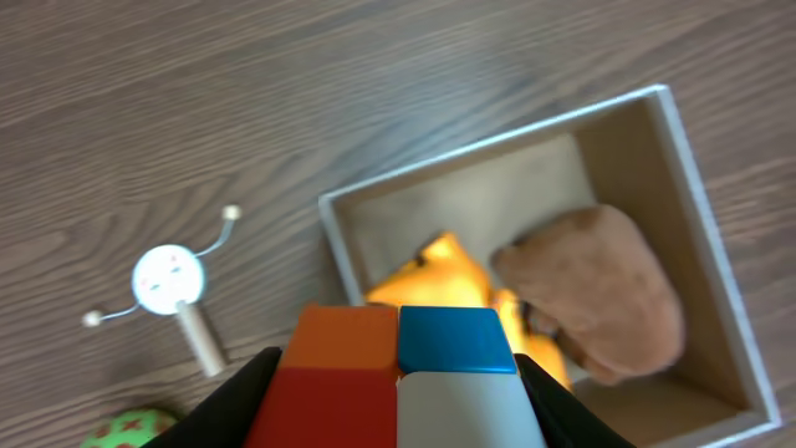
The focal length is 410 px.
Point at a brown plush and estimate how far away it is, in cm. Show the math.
Position in the image: (585, 271)
Edge pixels: (551, 224), (643, 375)
Span in the image = sqrt((643 - 551)**2 + (375 - 224)**2) = 177 px
Real span ~ 10.1 cm
Depth = focal length * real span / span in the image = 410 * 10.1 / 177 = 23.4 cm
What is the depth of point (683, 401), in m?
0.24
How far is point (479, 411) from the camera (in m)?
0.07
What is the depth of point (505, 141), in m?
0.22
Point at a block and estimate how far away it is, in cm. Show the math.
Position in the image: (452, 337)
Edge pixels: (399, 340), (506, 340)
Span in the image = 506 - 399 = 107 px
Real span ~ 2.3 cm
Depth = focal length * real span / span in the image = 410 * 2.3 / 107 = 8.8 cm
